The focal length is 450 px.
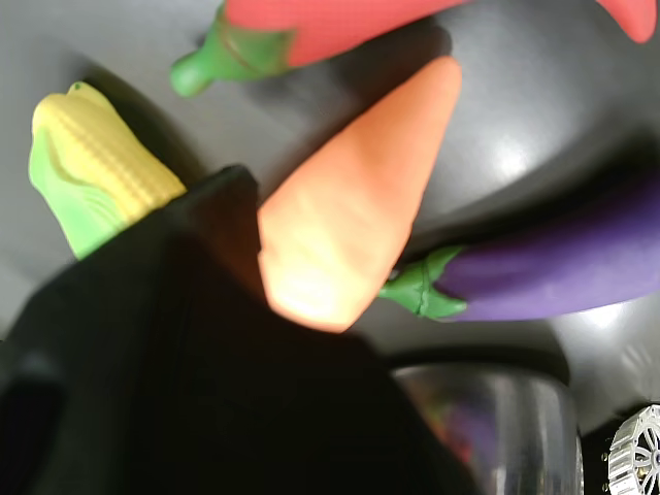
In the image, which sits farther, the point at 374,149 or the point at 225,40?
the point at 374,149

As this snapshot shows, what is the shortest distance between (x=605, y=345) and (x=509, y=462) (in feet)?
0.339

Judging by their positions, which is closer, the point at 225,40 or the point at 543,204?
the point at 225,40

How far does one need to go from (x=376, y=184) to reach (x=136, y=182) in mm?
76

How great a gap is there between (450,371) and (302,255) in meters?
0.123

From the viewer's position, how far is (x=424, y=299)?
16.7 cm

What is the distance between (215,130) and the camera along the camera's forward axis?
0.489ft

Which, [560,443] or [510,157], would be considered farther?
[560,443]

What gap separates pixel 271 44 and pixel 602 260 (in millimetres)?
122

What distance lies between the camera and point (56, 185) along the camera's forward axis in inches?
4.74

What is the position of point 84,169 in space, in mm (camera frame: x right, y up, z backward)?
(-74, 25, -122)

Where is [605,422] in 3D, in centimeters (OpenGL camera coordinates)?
(26.3, -15.8, -30.7)

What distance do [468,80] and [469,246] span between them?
65 mm

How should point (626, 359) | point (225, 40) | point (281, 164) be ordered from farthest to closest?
point (626, 359) → point (281, 164) → point (225, 40)

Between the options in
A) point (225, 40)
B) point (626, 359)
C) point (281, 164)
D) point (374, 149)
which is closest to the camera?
point (225, 40)

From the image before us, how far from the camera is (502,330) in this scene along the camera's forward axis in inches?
8.54

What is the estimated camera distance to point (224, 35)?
94 millimetres

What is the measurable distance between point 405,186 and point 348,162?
0.018 m

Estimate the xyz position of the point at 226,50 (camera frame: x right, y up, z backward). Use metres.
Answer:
(-0.023, 0.048, -0.097)

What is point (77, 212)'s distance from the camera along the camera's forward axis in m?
0.127

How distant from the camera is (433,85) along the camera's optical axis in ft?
0.358

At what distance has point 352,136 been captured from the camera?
126 mm

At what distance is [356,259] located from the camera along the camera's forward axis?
0.135 metres
